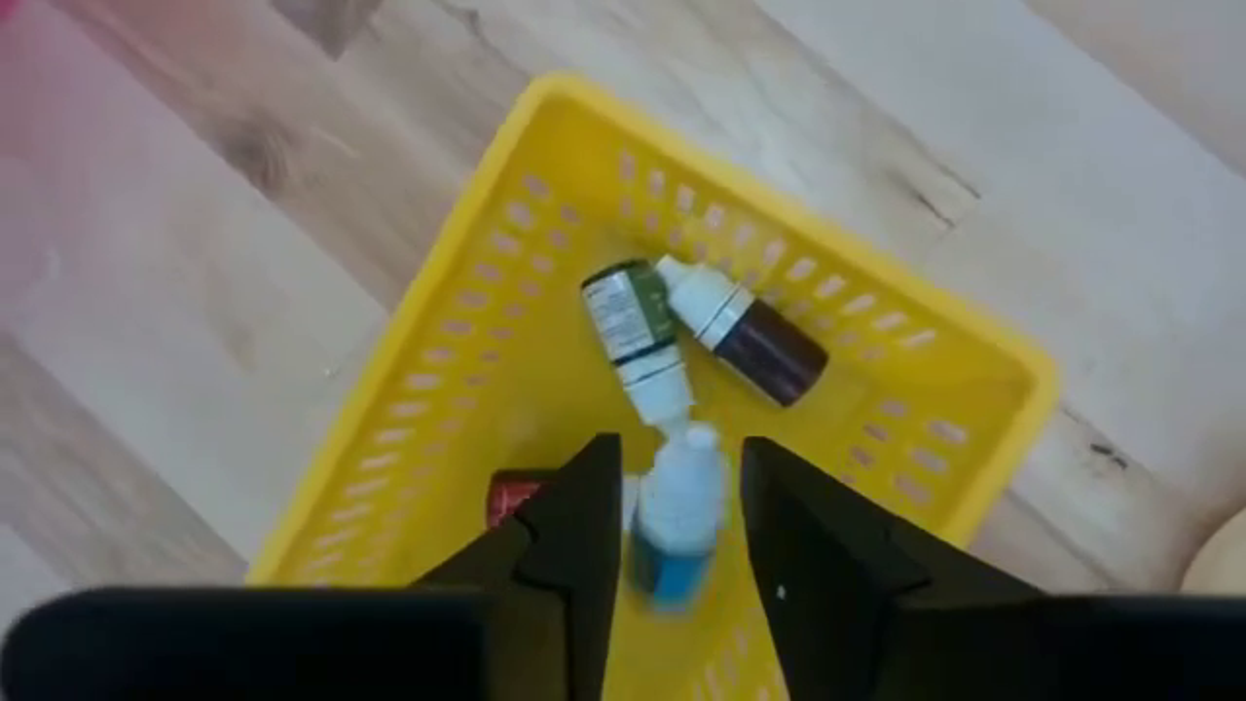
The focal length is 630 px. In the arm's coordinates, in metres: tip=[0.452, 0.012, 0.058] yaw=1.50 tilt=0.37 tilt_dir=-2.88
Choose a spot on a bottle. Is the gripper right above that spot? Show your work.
Bottle: at (736, 324)
Where the gripper would land: (691, 423)
Gap right in the image ≈ 0.011 m
Gap up in the image ≈ 0.026 m
Image right, in the arm's axes = (cos(yaw), sin(yaw)) = (cos(1.50), sin(1.50)) = (0.071, 0.997)
Image up, in the arm's axes = (-sin(yaw), cos(yaw)) = (-0.997, 0.071)
Move = gap right · image right + gap up · image up = 0.011 · (0.071, 0.997) + 0.026 · (-0.997, 0.071) = (-0.025, 0.013) m
Target = tip + move = (0.452, 0.012) + (-0.025, 0.013) = (0.427, 0.025) m
Length of the move = √((-0.025)² + 0.013²) = 0.028 m
Lined up (within 0.02 m)? 0.028 ≥ 0.02, so no
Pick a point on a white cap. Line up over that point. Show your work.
White cap: at (707, 300)
Where the gripper would land: (691, 423)
Gap right in the image ≈ 0.005 m
Gap up in the image ≈ 0.031 m
Image right, in the arm's axes = (cos(yaw), sin(yaw)) = (cos(1.50), sin(1.50)) = (0.071, 0.997)
Image up, in the arm's axes = (-sin(yaw), cos(yaw)) = (-0.997, 0.071)
Move = gap right · image right + gap up · image up = 0.005 · (0.071, 0.997) + 0.031 · (-0.997, 0.071) = (-0.031, 0.007) m
Target = tip + move = (0.452, 0.012) + (-0.031, 0.007) = (0.421, 0.019) m
Length of the move = √((-0.031)² + 0.007²) = 0.032 m
Lined up before the move (within 0.02 m)? 0.032 ≥ 0.02, so no
